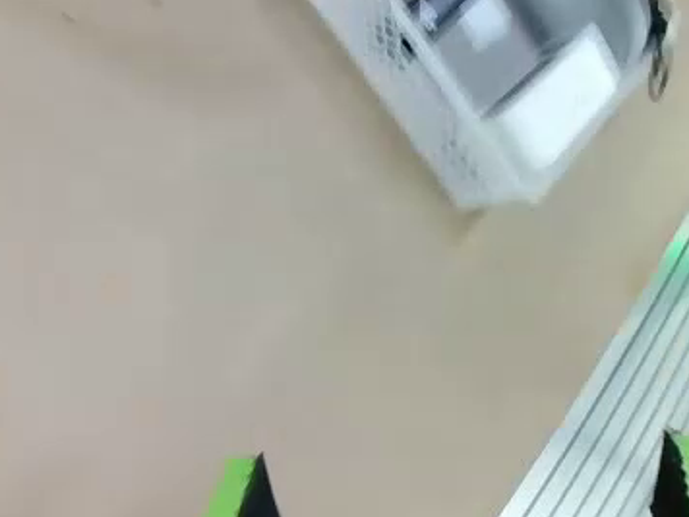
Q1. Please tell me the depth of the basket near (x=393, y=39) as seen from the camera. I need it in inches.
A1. Depth: 16.8in.

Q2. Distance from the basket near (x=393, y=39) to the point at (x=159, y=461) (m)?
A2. 0.287m or so.

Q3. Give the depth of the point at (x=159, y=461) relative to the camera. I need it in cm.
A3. 36.3cm.

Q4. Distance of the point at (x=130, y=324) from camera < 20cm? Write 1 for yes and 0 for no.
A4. 0

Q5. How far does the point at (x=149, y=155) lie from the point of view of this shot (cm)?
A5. Its depth is about 39.0cm.

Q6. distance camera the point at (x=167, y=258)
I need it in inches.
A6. The camera is 15.2in from the point at (x=167, y=258).

